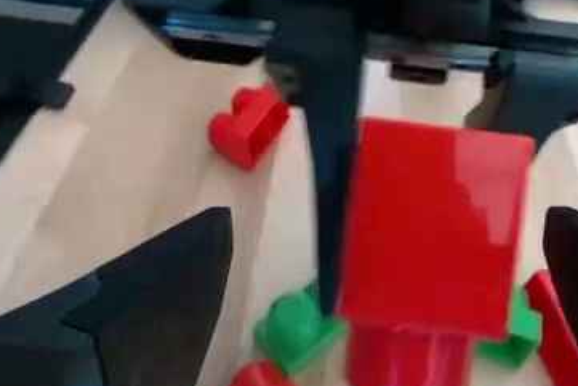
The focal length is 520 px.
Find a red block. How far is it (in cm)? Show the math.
Pixel: (245, 128)
Endpoints: (233, 109), (272, 139)
Size in the image = sqrt((272 - 233)^2 + (139 - 109)^2) = 49 px
Physical size: about 3.6 cm
Depth = focal length * physical size / size in the image = 520 * 3.6 / 49 = 38.2 cm
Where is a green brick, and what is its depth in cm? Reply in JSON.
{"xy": [295, 333], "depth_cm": 25.6}
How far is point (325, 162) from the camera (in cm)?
15.2
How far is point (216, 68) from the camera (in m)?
0.447
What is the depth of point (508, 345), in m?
0.284
